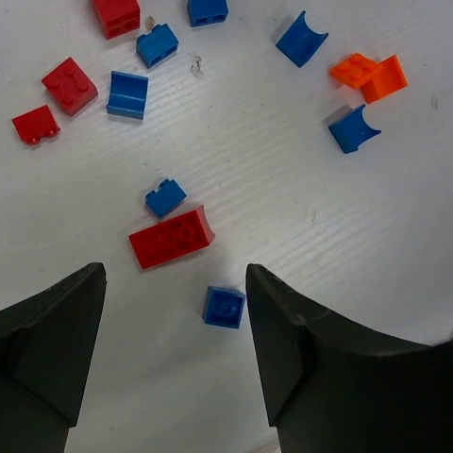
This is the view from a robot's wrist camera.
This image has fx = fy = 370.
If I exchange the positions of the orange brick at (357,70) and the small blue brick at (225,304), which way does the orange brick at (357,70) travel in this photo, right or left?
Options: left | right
left
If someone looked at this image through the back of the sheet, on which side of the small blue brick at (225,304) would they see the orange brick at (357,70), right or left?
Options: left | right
left
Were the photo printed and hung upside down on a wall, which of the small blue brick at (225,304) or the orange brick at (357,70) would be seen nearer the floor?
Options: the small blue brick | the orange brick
the orange brick
